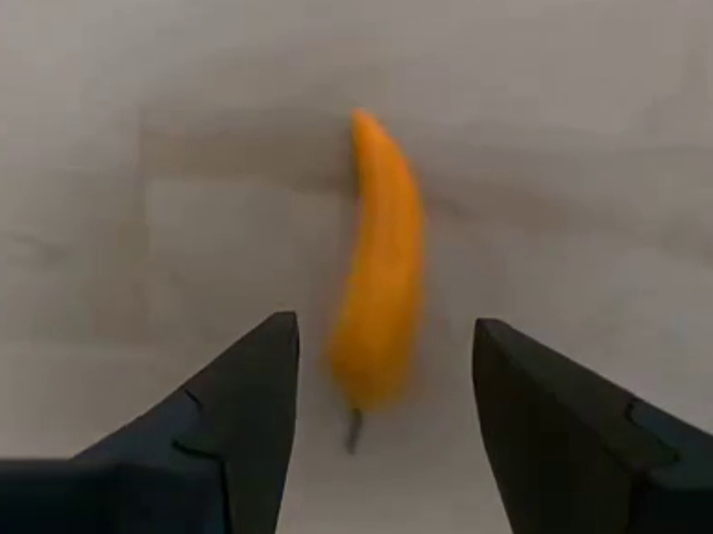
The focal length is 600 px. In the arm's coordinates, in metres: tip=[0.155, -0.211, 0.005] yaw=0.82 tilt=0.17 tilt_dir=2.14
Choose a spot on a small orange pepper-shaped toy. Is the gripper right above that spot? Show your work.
Small orange pepper-shaped toy: pixel (379, 287)
Going straight down, the gripper lands at: (393, 333)
Gap right in the image ≈ -0.003 m
Gap up in the image ≈ 0.009 m
Image right, in the arm's axes = (cos(yaw), sin(yaw)) = (cos(0.82), sin(0.82)) = (0.682, 0.731)
Image up, in the arm's axes = (-sin(yaw), cos(yaw)) = (-0.731, 0.682)
Move = gap right × image right + gap up × image up = -0.003 × (0.682, 0.731) + 0.009 × (-0.731, 0.682) = (-0.009, 0.004) m
New position = tip + move = (0.155, -0.211) + (-0.009, 0.004) = (0.146, -0.207) m
Length of the move = √((-0.009)² + 0.004²) = 0.010 m
Lined up (within 0.02 m)? 0.010 < 0.02, so yes
